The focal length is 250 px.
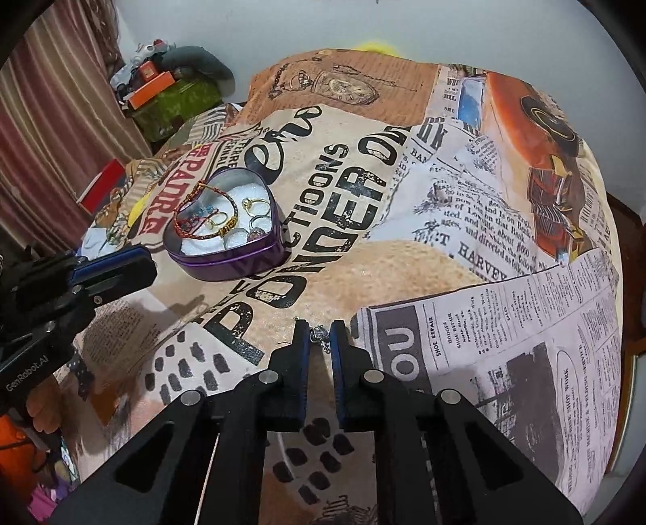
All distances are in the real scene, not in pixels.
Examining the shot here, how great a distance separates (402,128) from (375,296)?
0.208 metres

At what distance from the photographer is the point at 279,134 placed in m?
0.293

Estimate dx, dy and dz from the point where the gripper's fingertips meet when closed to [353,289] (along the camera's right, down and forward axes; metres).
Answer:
(0.020, -0.024, 0.007)

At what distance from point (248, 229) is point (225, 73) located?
5.266 ft

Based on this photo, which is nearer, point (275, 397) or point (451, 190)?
point (275, 397)

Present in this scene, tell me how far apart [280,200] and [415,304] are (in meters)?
0.154

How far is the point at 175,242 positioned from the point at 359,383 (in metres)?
0.183

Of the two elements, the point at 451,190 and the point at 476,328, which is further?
the point at 451,190

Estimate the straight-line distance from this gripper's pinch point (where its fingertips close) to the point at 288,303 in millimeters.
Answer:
24

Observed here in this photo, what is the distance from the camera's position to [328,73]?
1.279 feet

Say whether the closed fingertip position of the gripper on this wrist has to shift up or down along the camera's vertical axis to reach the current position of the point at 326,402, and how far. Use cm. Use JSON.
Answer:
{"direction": "down", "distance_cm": 2.7}

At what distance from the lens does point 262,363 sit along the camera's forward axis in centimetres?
12.0

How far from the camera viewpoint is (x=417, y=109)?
1.098ft

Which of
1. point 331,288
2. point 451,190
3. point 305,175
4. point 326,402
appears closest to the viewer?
point 326,402

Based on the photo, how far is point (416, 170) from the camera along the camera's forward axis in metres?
0.223

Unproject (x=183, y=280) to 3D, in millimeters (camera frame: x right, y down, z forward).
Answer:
(-113, 12, 193)

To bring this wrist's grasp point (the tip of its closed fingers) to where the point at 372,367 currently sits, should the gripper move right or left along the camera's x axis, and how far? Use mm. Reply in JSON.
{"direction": "right", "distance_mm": 20}

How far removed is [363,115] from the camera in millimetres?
307

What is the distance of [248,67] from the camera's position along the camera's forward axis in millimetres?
1109

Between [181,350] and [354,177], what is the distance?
189 millimetres

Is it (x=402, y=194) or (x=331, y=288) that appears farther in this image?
(x=402, y=194)

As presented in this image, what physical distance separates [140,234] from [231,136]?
28.1 centimetres

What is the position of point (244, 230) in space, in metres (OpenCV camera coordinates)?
(-0.054, -0.028, 0.184)

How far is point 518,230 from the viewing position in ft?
0.517

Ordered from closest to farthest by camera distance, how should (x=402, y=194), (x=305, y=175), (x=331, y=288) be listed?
(x=331, y=288) < (x=402, y=194) < (x=305, y=175)

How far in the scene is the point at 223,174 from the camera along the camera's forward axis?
0.211 m

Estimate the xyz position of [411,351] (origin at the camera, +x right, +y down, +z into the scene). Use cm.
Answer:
(5.1, 4.4, 11.9)
